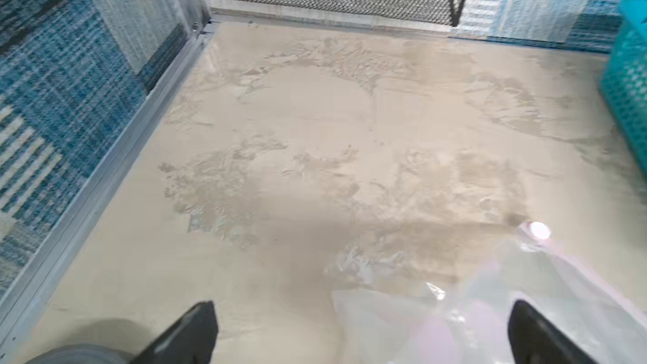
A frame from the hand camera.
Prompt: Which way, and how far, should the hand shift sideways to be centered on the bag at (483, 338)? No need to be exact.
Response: Around 10 centimeters right.

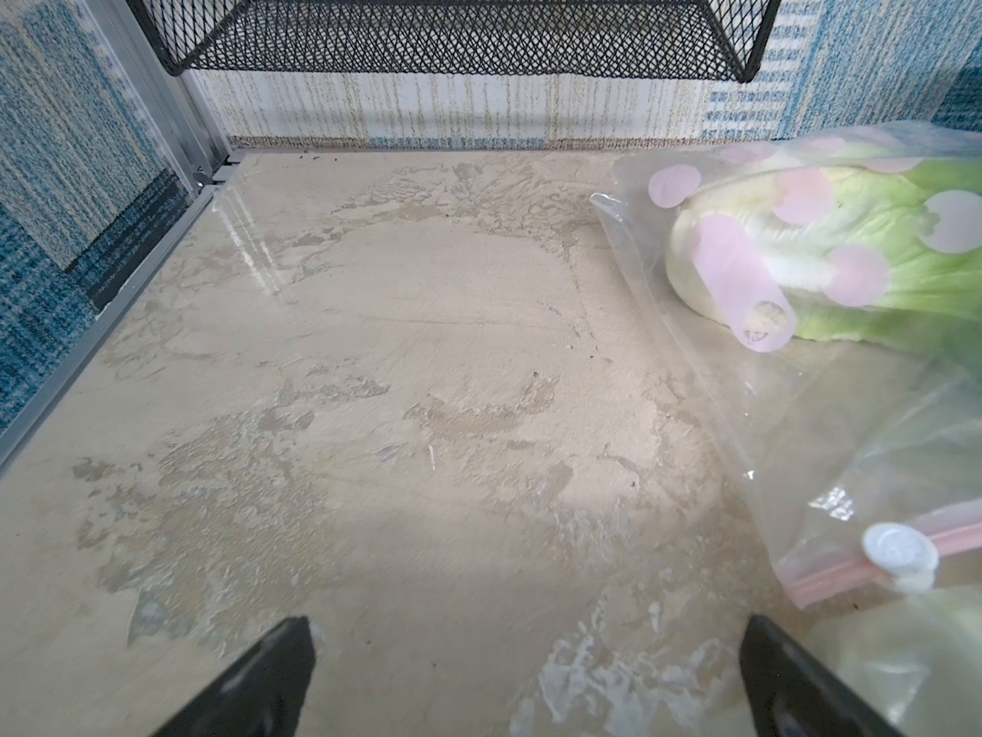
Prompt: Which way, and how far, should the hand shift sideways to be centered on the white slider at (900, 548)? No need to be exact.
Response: Around 10 centimeters right.

